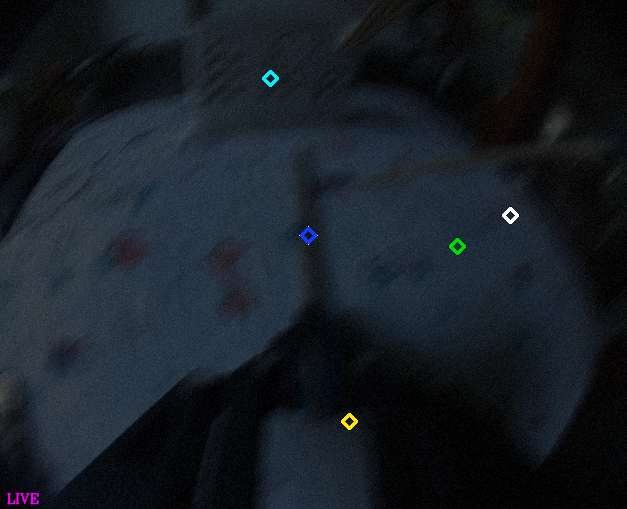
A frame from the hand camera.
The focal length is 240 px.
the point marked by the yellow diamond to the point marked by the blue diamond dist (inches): 4.5
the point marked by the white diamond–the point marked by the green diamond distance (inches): 5.7
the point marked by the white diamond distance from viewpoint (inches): 9.1
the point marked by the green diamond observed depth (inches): 7.0
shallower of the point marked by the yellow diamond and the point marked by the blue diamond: point marked by the yellow diamond
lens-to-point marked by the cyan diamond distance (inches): 7.8
